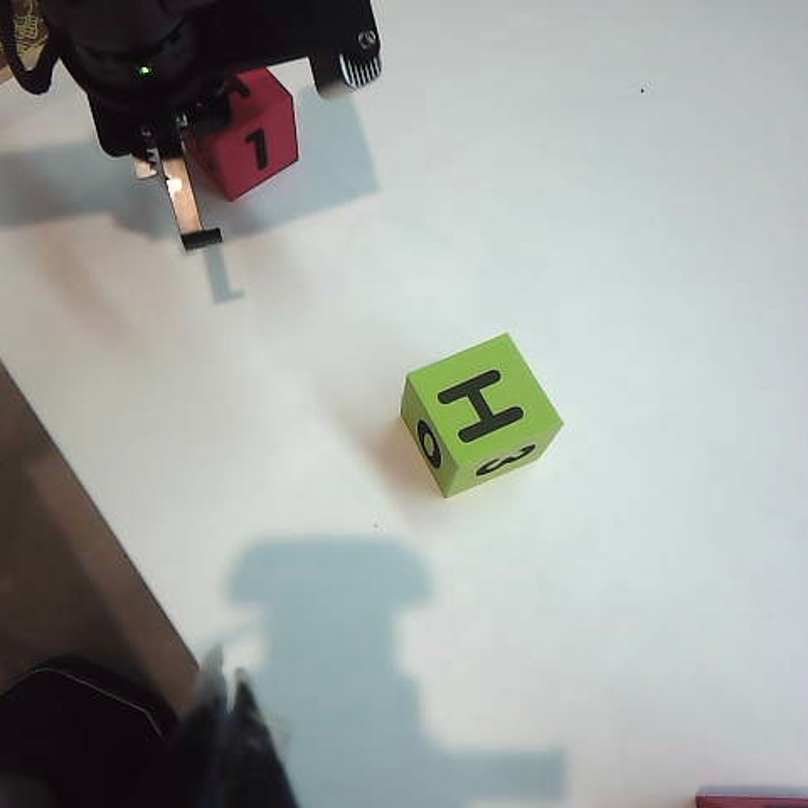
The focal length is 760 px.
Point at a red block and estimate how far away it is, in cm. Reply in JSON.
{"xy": [255, 147], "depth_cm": 42.7}
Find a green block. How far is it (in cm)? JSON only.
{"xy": [480, 416], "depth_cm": 33.8}
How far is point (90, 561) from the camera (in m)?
1.140
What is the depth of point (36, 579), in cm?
113.7
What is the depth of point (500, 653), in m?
0.346
